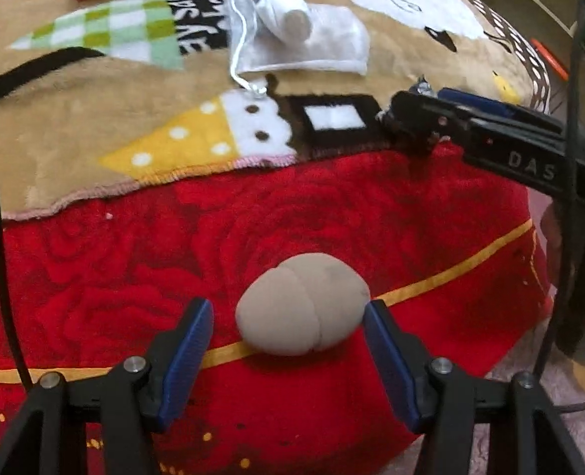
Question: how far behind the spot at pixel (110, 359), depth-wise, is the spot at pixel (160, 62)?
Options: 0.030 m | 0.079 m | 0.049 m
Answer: 0.049 m

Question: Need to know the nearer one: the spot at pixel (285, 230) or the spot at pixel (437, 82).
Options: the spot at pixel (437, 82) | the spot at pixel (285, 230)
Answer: the spot at pixel (285, 230)

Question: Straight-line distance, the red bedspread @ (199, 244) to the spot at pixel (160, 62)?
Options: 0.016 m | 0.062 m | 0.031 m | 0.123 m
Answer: 0.123 m

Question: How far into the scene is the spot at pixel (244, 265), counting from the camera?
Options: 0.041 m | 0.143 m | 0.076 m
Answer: 0.143 m

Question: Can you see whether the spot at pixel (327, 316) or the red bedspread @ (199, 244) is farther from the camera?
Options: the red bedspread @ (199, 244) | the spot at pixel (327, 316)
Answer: the red bedspread @ (199, 244)

